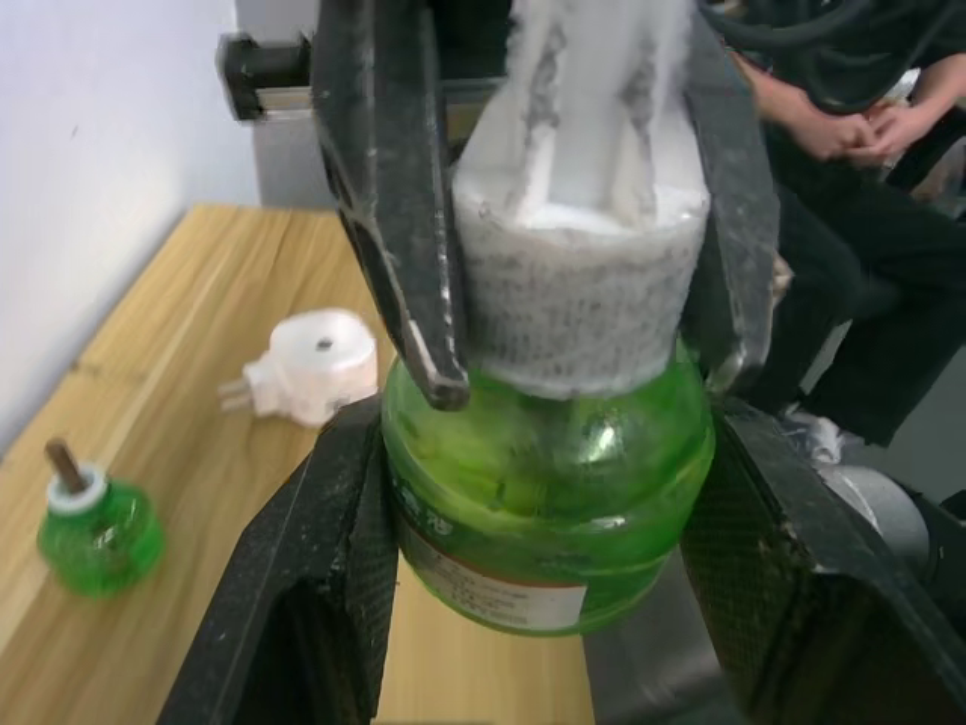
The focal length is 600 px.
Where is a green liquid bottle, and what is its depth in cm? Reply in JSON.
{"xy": [545, 509], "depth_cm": 6.0}
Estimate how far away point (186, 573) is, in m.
0.26
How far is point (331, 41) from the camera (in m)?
0.07
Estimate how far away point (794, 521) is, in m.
0.06
